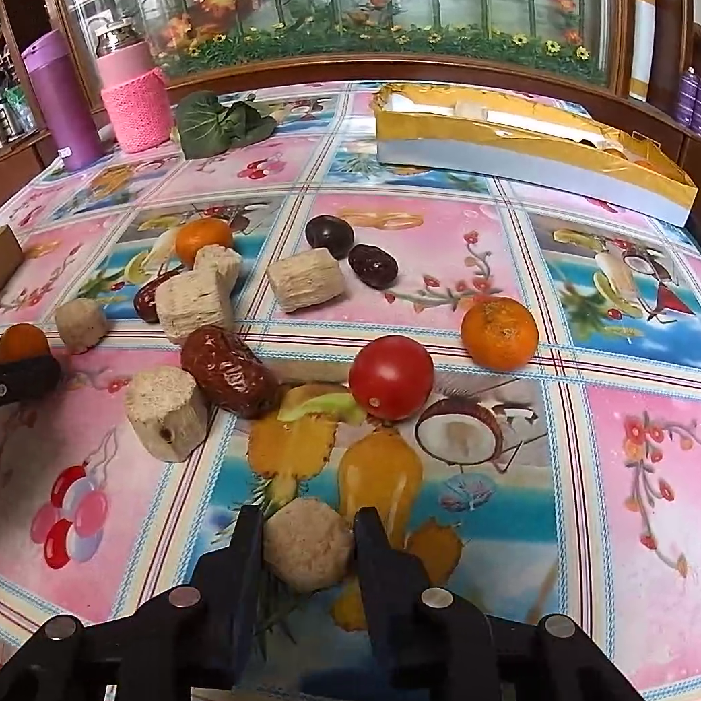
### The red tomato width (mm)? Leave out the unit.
31

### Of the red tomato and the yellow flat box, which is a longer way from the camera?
yellow flat box

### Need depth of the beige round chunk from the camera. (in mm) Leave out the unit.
112

